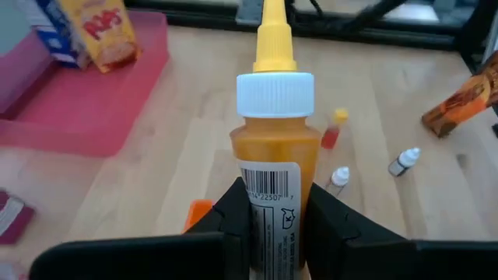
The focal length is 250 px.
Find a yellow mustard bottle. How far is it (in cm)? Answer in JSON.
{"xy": [275, 143], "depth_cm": 7.8}
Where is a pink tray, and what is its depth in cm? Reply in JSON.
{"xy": [75, 120], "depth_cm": 36.5}
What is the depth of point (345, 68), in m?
0.45
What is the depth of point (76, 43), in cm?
39.5
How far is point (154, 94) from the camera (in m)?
0.40
